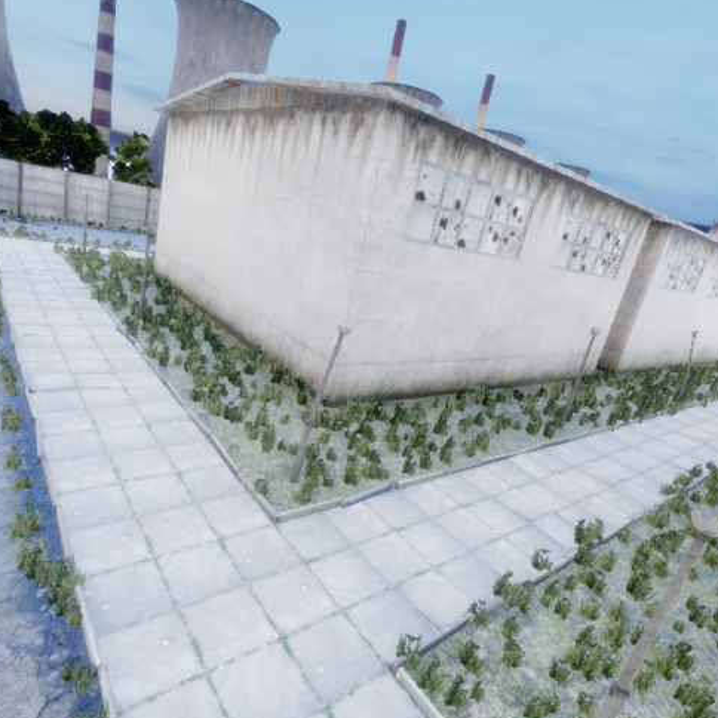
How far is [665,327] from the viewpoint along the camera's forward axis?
91.7ft

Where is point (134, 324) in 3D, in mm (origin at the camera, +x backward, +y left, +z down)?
(-15826, 7617, -1217)

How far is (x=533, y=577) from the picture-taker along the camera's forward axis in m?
8.26

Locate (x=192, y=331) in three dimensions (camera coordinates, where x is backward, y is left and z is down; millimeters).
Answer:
(-16797, 5987, -1023)

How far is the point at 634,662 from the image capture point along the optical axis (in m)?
4.96

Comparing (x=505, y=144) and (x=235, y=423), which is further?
(x=505, y=144)

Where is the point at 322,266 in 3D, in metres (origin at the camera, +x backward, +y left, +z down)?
(-13.36, 1.05, -2.66)

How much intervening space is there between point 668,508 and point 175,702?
39.1 feet

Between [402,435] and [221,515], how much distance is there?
588 centimetres

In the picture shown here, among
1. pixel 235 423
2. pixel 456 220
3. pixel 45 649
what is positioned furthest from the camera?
pixel 456 220

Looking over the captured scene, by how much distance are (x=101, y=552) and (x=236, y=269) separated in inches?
485

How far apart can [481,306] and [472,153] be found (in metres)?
5.00

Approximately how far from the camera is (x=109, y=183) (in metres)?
36.3

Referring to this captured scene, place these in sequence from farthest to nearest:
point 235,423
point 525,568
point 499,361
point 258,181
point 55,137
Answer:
point 55,137
point 499,361
point 258,181
point 235,423
point 525,568

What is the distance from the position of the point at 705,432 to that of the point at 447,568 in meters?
16.6

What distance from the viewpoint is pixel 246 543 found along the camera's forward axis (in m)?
7.66

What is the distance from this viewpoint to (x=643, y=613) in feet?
26.8

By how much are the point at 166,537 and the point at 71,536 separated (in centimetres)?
133

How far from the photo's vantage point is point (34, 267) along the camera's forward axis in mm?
20947

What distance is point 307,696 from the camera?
219 inches

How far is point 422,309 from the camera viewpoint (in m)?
14.3

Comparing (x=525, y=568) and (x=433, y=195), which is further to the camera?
(x=433, y=195)

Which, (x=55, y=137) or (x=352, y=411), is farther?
(x=55, y=137)
